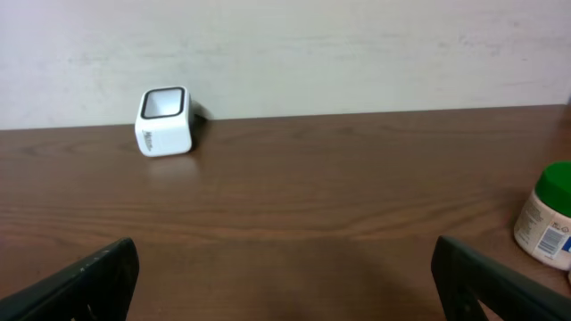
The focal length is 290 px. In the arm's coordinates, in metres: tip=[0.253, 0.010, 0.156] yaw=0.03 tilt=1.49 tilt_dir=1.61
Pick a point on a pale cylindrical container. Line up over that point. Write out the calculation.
Pale cylindrical container: pixel (542, 227)
Going straight down, the gripper lands: below the picture
Gap right in the picture ≈ 0.226 m
Gap up in the picture ≈ 0.135 m
Picture right, in the arm's axes = (cos(yaw), sin(yaw)) = (cos(0.03), sin(0.03)) = (1.000, 0.030)
Picture up, in the arm's axes = (-sin(yaw), cos(yaw)) = (-0.030, 1.000)
Move = gap right × picture right + gap up × picture up = 0.226 × (1.000, 0.030) + 0.135 × (-0.030, 1.000) = (0.222, 0.142) m
New position = tip + move = (0.253, 0.010) + (0.222, 0.142) = (0.475, 0.152) m
Distance to move = √(0.222² + 0.142²) = 0.264 m
Already lined up (within 0.02 m)? 0.264 ≥ 0.02, so no
